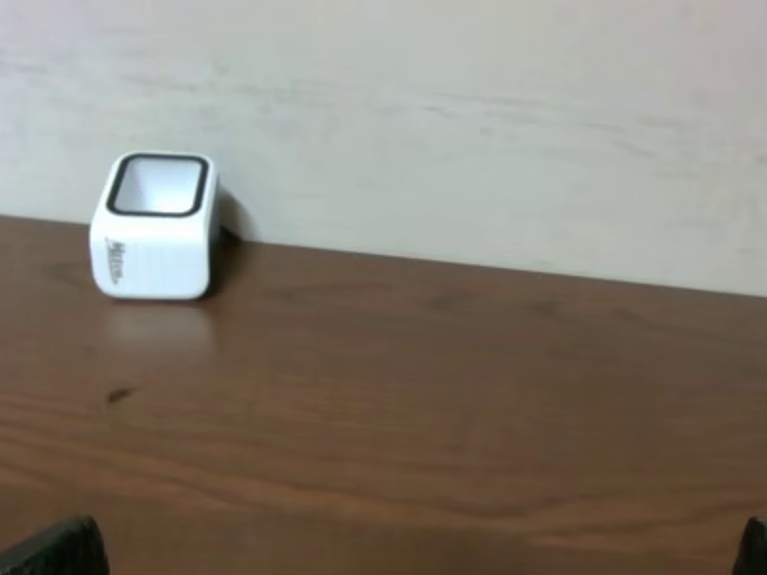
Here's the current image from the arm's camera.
Q: I want to know how far the scanner at x=153, y=228 is from the camera.
[a] 471 mm [b] 73 mm [c] 136 mm [d] 253 mm
A: a
Q: How wide is the scanner at x=153, y=228, for grasping purposes?
[a] 44 mm [b] 92 mm [c] 190 mm
A: b
